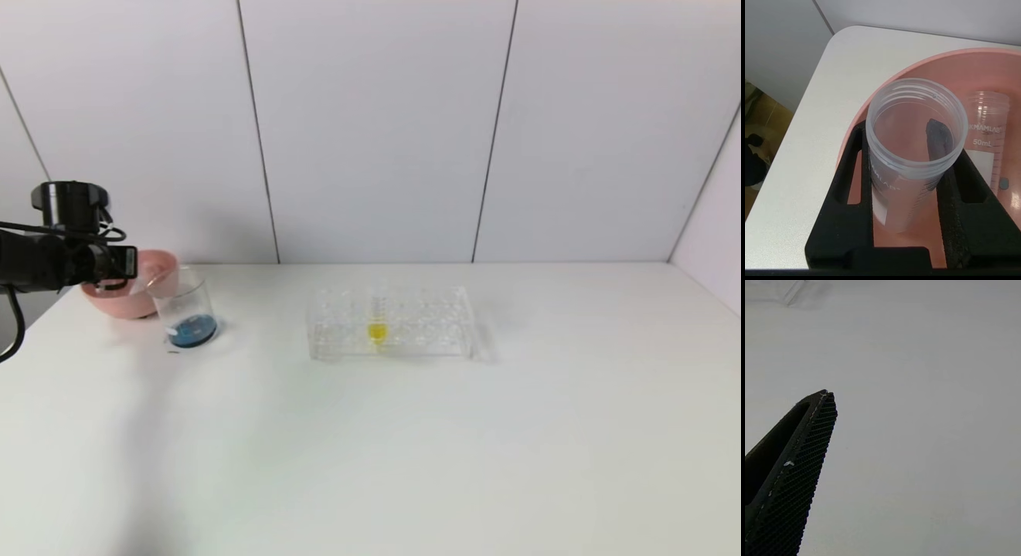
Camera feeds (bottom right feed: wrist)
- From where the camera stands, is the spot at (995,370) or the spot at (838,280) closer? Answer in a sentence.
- The spot at (995,370) is closer.
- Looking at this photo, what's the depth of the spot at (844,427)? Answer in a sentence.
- That's 333 mm.
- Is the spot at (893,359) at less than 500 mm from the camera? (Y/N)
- Y
